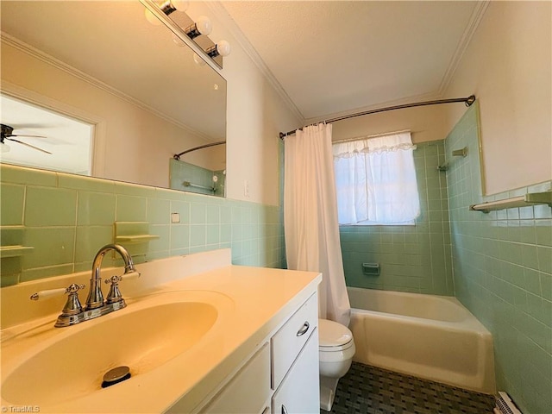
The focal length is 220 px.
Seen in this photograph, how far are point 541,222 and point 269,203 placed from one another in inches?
58.0

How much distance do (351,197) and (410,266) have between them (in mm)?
876

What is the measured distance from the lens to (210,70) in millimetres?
1191

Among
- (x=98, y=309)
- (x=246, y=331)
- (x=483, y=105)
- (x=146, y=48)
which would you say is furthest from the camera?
(x=483, y=105)

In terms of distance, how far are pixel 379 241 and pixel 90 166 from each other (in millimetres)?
2348

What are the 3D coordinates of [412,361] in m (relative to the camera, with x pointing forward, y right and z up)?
(1.50, 0.94, -1.06)

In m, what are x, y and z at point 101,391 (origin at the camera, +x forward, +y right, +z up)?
(0.31, -0.25, -0.26)

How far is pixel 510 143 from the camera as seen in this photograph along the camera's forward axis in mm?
1109

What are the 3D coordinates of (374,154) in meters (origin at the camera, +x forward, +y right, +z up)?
(2.22, 1.00, 0.53)

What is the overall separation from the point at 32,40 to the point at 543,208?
185 cm

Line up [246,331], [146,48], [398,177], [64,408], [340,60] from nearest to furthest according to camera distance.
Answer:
[64,408], [246,331], [146,48], [340,60], [398,177]

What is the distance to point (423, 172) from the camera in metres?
2.16

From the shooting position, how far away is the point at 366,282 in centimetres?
230

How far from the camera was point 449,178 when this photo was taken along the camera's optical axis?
6.54ft

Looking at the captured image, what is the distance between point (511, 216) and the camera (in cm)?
112

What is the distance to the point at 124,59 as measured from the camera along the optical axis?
83cm

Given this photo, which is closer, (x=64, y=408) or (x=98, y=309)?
(x=64, y=408)

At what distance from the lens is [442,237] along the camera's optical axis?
2.06 meters

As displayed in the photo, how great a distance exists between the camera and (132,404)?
11.4 inches

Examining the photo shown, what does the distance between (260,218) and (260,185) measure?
0.82 feet

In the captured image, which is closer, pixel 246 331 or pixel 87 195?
pixel 246 331

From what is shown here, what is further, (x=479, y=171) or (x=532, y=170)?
(x=479, y=171)

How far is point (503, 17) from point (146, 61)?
1.75m
